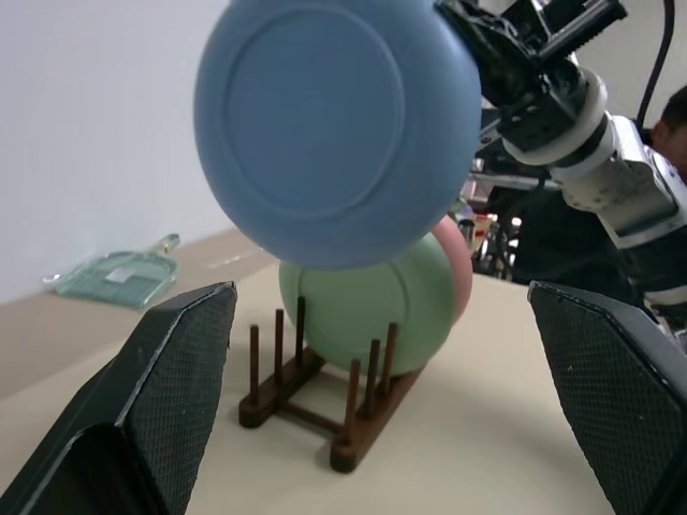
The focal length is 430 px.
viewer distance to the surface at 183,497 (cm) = 6.8
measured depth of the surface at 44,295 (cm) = 59.9
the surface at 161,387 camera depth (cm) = 6.5
